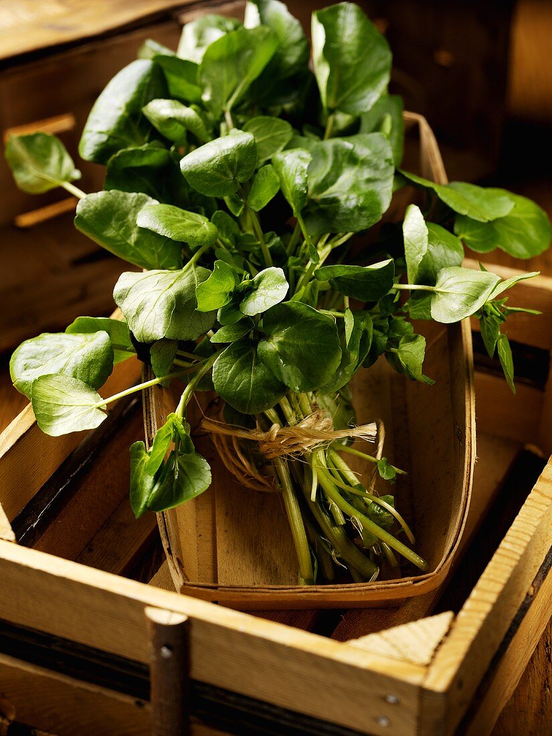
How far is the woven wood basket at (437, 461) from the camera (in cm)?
86.3
